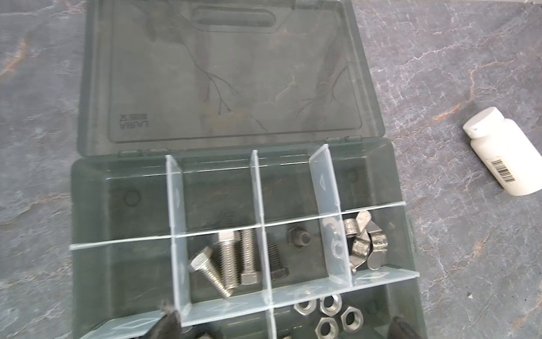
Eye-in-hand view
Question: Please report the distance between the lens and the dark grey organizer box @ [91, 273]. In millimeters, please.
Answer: 217 mm

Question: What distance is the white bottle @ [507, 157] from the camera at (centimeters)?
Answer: 29.1 cm

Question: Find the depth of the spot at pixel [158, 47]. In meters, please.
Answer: 0.282 m

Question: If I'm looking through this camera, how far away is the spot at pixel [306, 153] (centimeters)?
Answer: 26.2 cm

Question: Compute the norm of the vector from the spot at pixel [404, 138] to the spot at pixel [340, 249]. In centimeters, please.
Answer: 17.5 cm

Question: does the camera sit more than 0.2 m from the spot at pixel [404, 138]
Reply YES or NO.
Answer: YES

